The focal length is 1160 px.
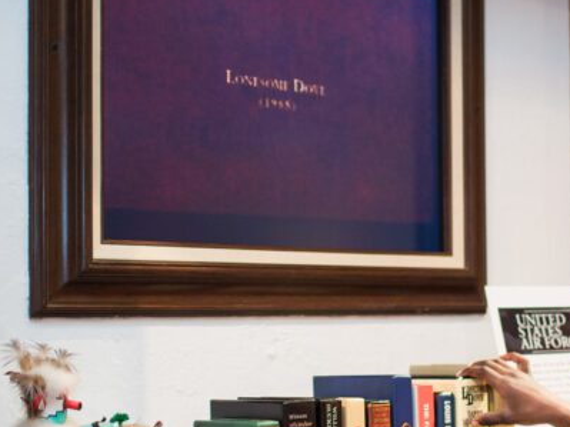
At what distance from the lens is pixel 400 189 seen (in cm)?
194

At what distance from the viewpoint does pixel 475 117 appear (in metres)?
2.02

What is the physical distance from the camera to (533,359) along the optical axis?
1.79 meters

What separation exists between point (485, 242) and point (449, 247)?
0.09 meters

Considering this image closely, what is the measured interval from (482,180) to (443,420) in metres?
0.57

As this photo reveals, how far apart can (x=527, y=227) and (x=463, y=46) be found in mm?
358

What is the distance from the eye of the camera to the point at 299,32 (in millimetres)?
1850

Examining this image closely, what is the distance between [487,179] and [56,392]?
0.99 metres

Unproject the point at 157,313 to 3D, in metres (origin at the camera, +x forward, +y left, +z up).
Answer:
(1.66, 0.18, -0.14)

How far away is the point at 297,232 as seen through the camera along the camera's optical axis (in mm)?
1814

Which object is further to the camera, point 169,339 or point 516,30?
point 516,30

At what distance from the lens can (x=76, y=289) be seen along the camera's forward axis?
158cm

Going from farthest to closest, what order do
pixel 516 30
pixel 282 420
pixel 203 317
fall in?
pixel 516 30 > pixel 203 317 > pixel 282 420

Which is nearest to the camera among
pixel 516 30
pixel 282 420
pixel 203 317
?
pixel 282 420

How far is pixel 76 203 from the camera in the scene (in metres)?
1.58

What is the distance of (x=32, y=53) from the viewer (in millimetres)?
1581

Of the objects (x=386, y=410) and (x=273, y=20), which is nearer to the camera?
(x=386, y=410)

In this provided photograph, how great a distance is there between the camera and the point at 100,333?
161cm

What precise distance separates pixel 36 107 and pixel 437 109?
719 millimetres

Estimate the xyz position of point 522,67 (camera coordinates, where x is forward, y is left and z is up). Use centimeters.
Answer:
(214, -44, 27)

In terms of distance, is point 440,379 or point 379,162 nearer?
point 440,379

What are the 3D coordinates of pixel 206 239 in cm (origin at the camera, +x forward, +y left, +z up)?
(172, 11, -4)

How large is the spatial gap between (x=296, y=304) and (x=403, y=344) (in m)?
0.24
